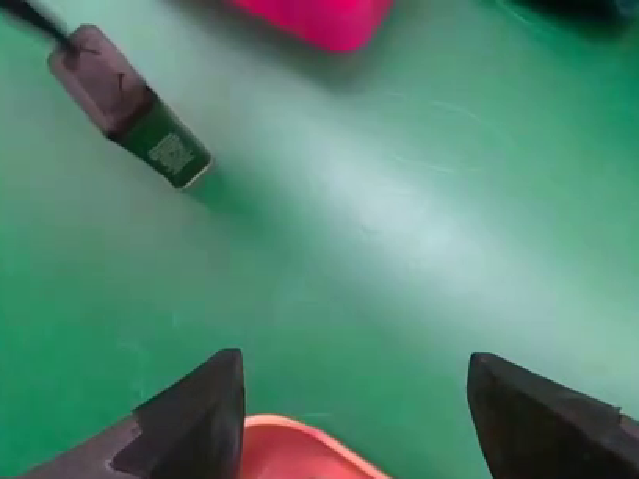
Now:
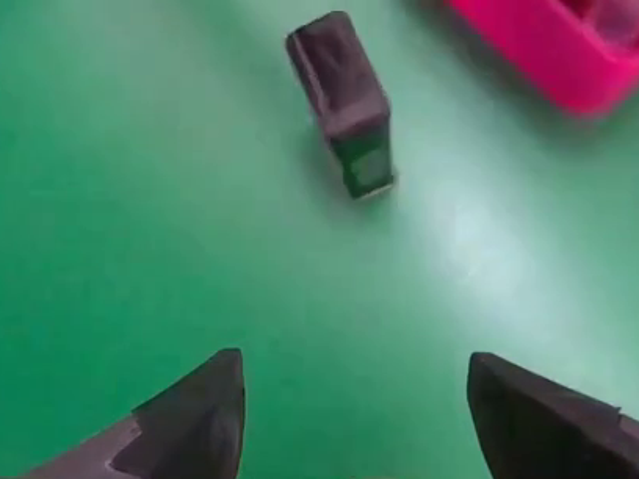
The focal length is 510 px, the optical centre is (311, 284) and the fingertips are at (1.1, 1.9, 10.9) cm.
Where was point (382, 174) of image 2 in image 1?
[193, 157]
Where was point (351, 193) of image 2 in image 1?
[172, 182]
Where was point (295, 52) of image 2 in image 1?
[58, 72]
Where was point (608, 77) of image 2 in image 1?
[352, 11]
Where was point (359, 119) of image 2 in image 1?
[130, 112]
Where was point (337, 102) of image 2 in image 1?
[106, 103]
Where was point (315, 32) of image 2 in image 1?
[72, 48]
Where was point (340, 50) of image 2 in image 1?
[98, 58]
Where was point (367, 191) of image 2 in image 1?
[189, 177]
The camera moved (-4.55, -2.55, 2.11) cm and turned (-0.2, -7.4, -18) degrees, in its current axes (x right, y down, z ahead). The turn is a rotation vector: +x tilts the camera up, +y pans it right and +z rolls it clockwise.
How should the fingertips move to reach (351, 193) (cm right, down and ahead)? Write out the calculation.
Match in image 1: (172, 182)
Lens distortion: small
Corrected for the turn = (172, 182) rotated by (0.2, 7.4, 18) degrees = (277, 155)
Parallax in x = 277 - 351 = -74 px
Pixels from centre = 277 - 311 = -34 px
Depth = (focal length * move right - pixels from centre * move ahead) / parallax = (510 * (-4.55) - (-34) * 2.11) / (-74) = (-2320.5 - (-71.74)) / (-74) = -2248.76 / (-74) = 30.4 cm
Right of the camera = (x - centre x) * depth / focal length = (351 - 311) * 30.4 / 510 = 2.4 cm
Down from the camera = (y - centre y) * depth / focal length = (193 - 284) * 30.4 / 510 = -5.4 cm
Offset = (right, down, depth) - fingertips = (2.4, -5.4, 30.4) - (1.1, 1.9, 10.9) = (1.3, -7.3, 19.5) cm
Between the fingers? no
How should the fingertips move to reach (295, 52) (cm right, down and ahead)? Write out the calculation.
Match in image 1: (58, 72)
Lens distortion: small
Corrected for the turn = (58, 72) rotated by (0.2, 7.4, 18) degrees = (207, 24)
Parallax in x = 207 - 295 = -88 px
Pixels from centre = 207 - 311 = -104 px
Depth = (focal length * move right - pixels from centre * move ahead) / parallax = (510 * (-4.55) - (-104) * 2.11) / (-88) = (-2320.5 - (-219.44)) / (-88) = -2101.06 / (-88) = 23.9 cm
Right of the camera = (x - centre x) * depth / focal length = (295 - 311) * 23.9 / 510 = -0.7 cm
Down from the camera = (y - centre y) * depth / focal length = (52 - 284) * 23.9 / 510 = -10.9 cm
Offset = (right, down, depth) - fingertips = (-0.7, -10.9, 23.9) - (1.1, 1.9, 10.9) = (-1.8, -12.8, 13.0) cm
Between the fingers? no
